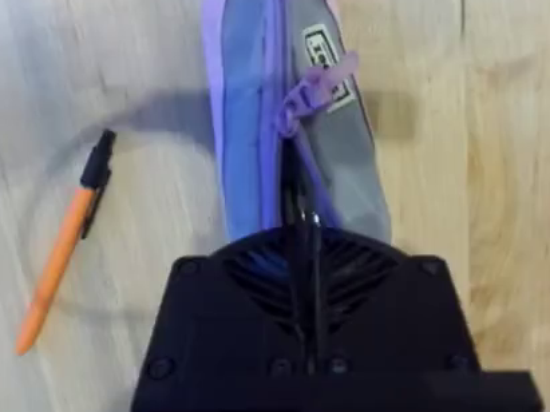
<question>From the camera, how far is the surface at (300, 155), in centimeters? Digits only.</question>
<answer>20.4</answer>
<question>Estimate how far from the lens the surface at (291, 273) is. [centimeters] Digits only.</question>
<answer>16.9</answer>
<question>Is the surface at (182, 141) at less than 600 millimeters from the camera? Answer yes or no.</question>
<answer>yes</answer>
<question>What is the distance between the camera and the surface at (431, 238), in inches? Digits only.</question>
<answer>12.5</answer>
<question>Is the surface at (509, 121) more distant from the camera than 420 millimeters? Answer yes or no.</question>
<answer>no</answer>
